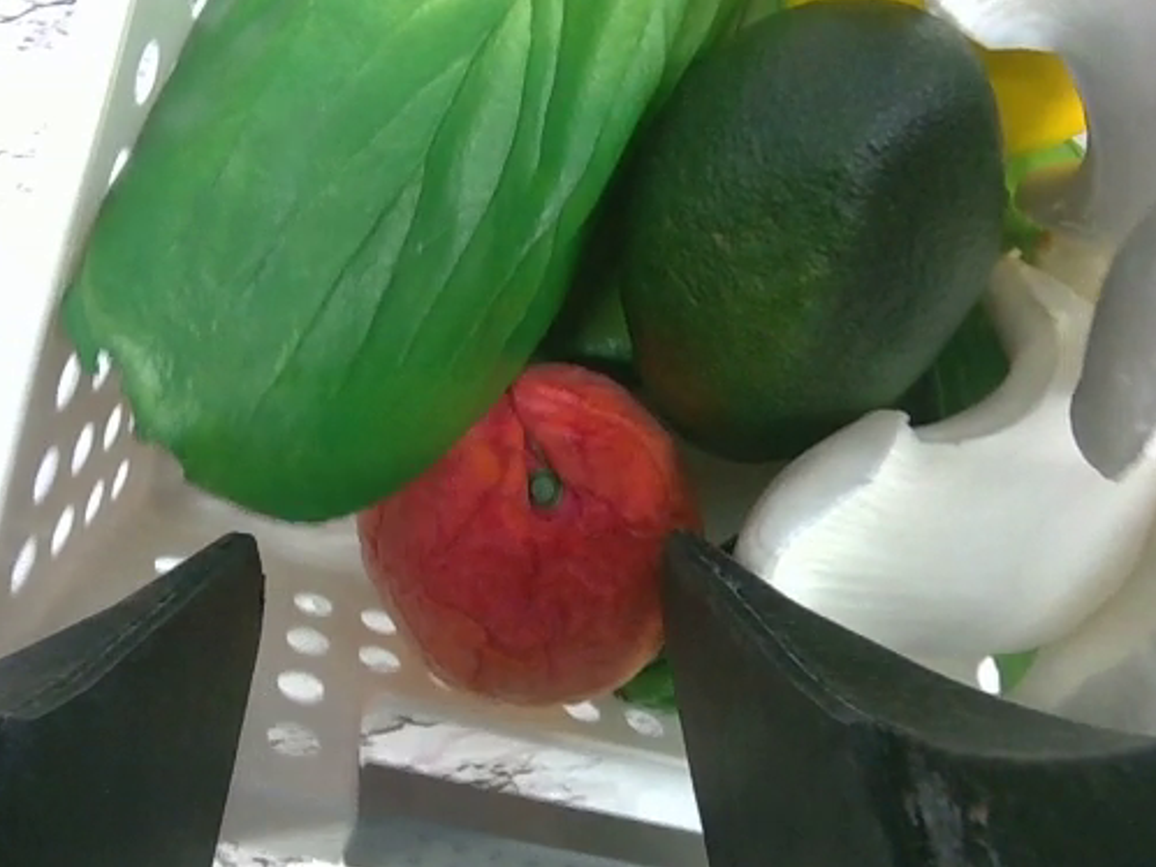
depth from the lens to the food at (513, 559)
0.144 m

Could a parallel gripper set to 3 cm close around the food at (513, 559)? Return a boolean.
false

